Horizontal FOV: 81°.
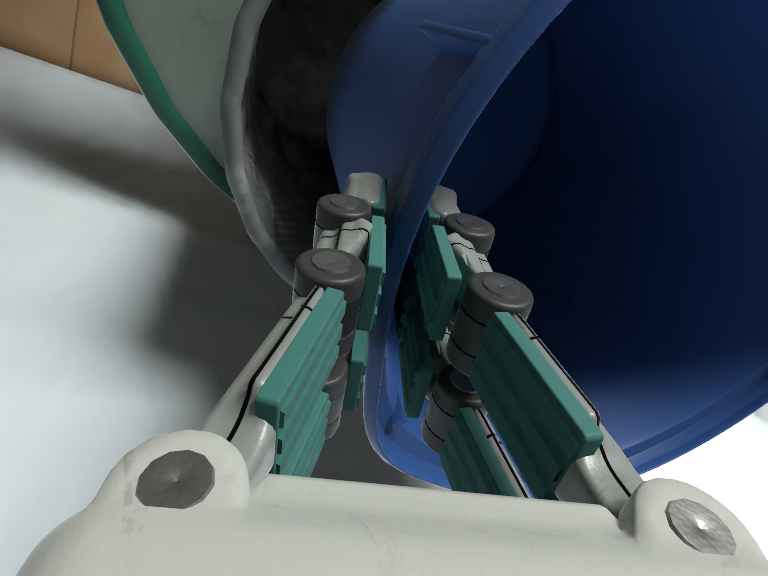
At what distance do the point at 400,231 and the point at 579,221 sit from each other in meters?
0.30

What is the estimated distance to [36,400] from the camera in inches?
13.12

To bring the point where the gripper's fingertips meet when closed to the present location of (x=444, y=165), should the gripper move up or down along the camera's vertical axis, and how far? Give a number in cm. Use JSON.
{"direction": "up", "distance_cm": 2.4}

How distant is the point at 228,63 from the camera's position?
0.837 ft

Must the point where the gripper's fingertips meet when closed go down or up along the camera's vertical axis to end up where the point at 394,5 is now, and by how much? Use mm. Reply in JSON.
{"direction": "up", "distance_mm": 160}

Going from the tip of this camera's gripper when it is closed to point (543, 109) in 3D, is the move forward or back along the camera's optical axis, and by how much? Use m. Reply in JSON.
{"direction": "forward", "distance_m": 0.257}

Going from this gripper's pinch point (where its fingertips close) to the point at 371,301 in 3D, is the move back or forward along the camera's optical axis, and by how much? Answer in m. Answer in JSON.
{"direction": "back", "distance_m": 0.044}

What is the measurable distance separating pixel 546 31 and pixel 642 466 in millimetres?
327

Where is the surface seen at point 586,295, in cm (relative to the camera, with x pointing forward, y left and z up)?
(34.6, -15.5, -0.6)

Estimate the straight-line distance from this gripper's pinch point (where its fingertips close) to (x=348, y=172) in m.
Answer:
0.10

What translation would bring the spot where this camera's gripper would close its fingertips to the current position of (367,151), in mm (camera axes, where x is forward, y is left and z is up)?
(47, 10, 52)

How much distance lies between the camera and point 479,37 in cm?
11.5

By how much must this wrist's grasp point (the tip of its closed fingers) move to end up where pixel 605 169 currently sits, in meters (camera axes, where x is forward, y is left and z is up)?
(0.217, -0.177, 0.089)

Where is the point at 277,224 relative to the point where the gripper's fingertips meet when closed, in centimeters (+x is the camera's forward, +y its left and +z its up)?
(22.2, 9.0, 4.5)

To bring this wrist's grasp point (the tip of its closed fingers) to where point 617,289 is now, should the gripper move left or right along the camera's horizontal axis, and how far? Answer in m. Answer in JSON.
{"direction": "right", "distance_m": 0.171}

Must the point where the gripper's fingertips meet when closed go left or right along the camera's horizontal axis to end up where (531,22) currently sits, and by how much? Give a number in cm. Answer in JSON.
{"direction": "right", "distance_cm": 3.1}

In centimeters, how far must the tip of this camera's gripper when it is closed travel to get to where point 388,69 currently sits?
10.5

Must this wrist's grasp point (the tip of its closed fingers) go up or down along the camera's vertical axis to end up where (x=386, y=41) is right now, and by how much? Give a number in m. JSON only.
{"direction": "up", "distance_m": 0.118}

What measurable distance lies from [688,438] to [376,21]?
1.036 ft

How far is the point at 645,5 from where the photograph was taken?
0.27 metres
